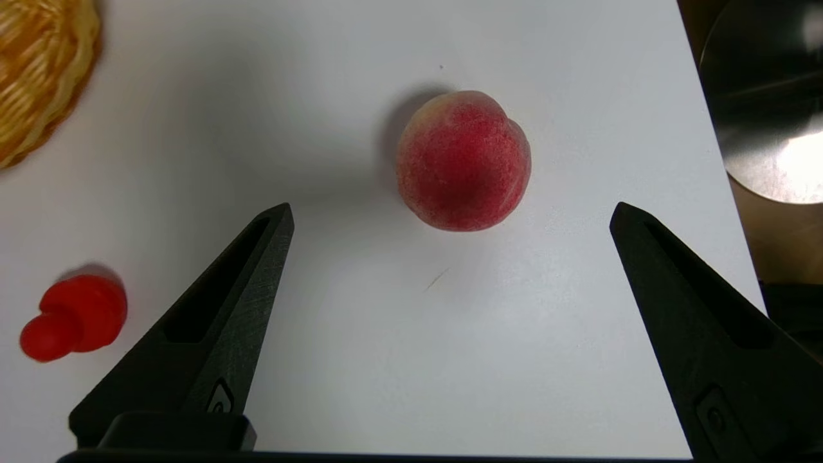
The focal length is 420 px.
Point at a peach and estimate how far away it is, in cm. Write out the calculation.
Pixel: (464, 153)
Endpoints: (463, 91), (463, 231)
Apparent span = 231 − 91 = 140 px
Actual span ≈ 6.9 cm
Depth = focal length × actual span / apparent span = 420 × 6.9 / 140 = 20.7 cm
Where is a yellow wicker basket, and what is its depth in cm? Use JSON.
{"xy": [49, 27], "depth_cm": 20.5}
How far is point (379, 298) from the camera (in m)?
0.272
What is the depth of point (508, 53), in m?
0.261
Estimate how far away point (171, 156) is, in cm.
25.9
